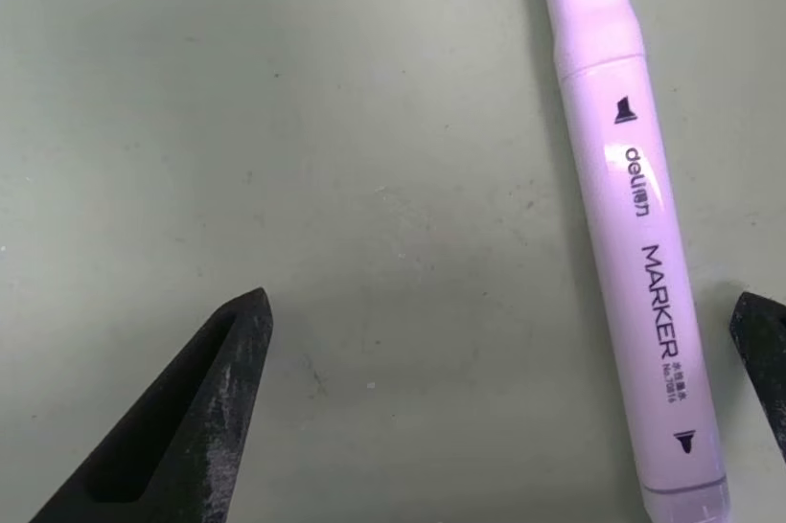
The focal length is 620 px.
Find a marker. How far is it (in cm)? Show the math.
Position in the image: (598, 41)
Opposite edges: (609, 326), (693, 309)
Size in pixels = √((693 − 609)² + (326 − 309)²) = 86 px
Real size ≈ 1.5 cm
Distance = focal length × real size / size in pixels = 620 × 1.5 / 86 = 10.8 cm
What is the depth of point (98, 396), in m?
0.136
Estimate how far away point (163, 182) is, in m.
0.130
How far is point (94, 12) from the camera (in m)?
0.128
